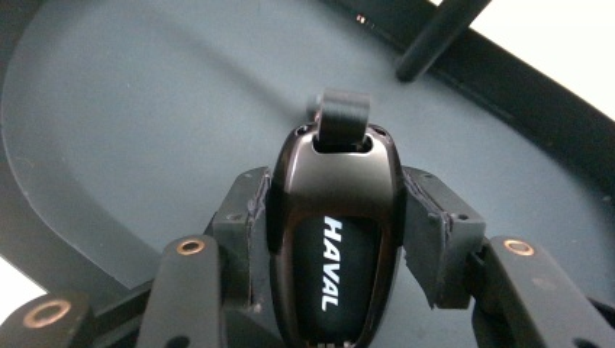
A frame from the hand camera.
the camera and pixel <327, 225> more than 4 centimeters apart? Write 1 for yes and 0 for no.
1

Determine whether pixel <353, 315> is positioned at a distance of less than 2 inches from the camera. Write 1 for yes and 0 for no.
0

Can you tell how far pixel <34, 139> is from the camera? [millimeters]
Roughly 131 millimeters.

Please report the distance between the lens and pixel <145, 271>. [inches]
5.0 inches from the camera.

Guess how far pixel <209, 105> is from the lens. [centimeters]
Maybe 13.7 centimeters.

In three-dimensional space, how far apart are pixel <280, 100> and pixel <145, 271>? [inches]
Around 3.6 inches, point to point.

